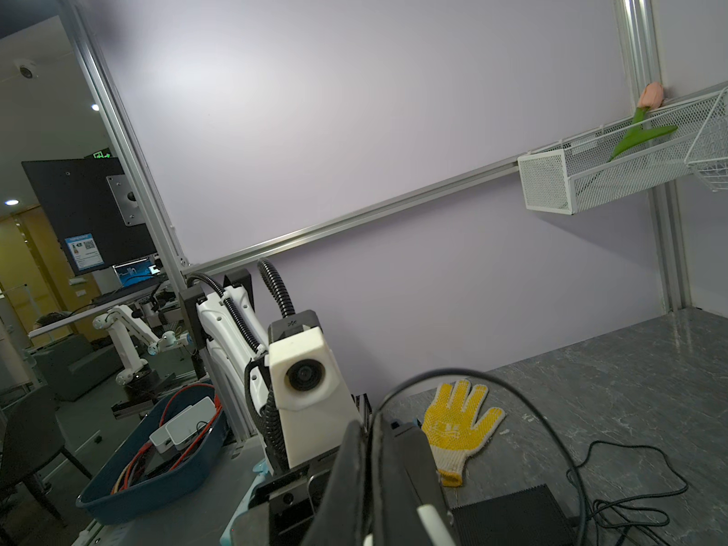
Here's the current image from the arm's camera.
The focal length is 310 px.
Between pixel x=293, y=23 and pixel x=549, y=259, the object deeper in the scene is pixel x=549, y=259.
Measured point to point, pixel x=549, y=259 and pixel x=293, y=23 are 699 millimetres apart.
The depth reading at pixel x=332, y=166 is 633 millimetres.
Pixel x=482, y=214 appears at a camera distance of 655 millimetres.
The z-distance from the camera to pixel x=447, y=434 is 536 millimetres.
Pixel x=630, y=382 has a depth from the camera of 513 millimetres.
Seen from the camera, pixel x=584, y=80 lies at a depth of 597 millimetres.
